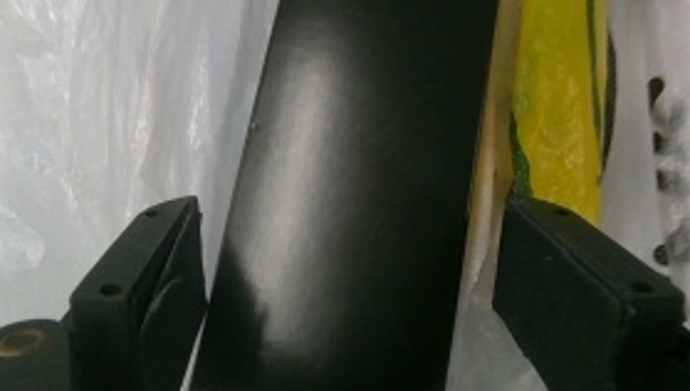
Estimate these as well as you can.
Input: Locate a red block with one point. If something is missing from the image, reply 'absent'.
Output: absent
Input: Can the camera see the black box right now?
Output: Yes
